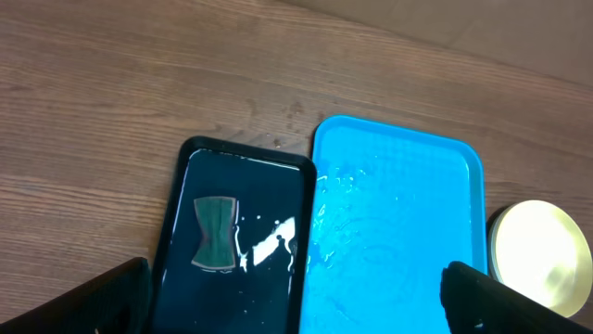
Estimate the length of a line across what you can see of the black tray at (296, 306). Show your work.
Actual span: about 19.3 cm
Edges: (162, 233), (307, 249)
Apparent span = sqrt((307 - 162)^2 + (249 - 233)^2) = 146 px
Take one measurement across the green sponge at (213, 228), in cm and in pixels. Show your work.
Actual span: about 9.6 cm
Edges: (213, 269), (214, 196)
Apparent span = sqrt((214 - 213)^2 + (269 - 196)^2) = 73 px
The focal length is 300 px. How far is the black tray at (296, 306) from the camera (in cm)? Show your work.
Depth = focal length * actual span / apparent span = 300 * 19.3 / 146 = 39.7 cm
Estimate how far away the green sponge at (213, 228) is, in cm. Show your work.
Depth = focal length * actual span / apparent span = 300 * 9.6 / 73 = 39.5 cm
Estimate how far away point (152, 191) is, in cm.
40.6
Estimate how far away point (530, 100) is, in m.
0.605
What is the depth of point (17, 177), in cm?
37.5
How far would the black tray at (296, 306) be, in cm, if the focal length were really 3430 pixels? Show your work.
Depth = focal length * actual span / apparent span = 3430 * 19.3 / 146 = 453.4 cm
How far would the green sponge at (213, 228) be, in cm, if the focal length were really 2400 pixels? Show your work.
Depth = focal length * actual span / apparent span = 2400 * 9.6 / 73 = 315.6 cm
